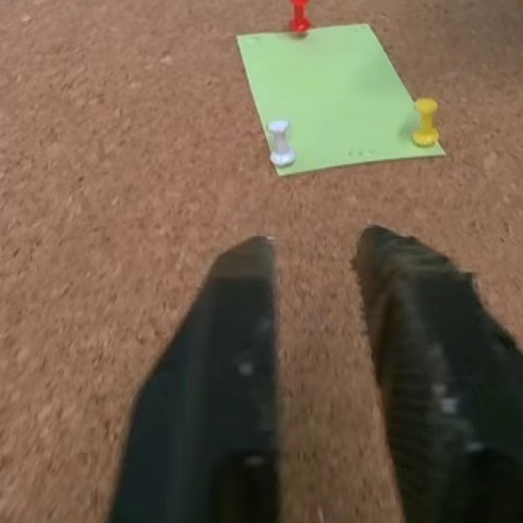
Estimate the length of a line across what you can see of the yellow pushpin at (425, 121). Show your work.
True size ≈ 1.5 cm
Opposite edges: (425, 98), (425, 147)
Size in pixels = 147 − 98 = 49 px
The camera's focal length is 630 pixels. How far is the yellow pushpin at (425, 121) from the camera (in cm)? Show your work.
Distance from the camera = focal length × true size ÷ size in pixels = 630 × 1.5 ÷ 49 = 19.3 cm
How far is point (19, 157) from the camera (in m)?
0.180
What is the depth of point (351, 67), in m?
0.215
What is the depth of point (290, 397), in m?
0.135
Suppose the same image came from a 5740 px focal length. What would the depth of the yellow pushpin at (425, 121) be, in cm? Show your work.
Distance from the camera = focal length × true size ÷ size in pixels = 5740 × 1.5 ÷ 49 = 175.7 cm
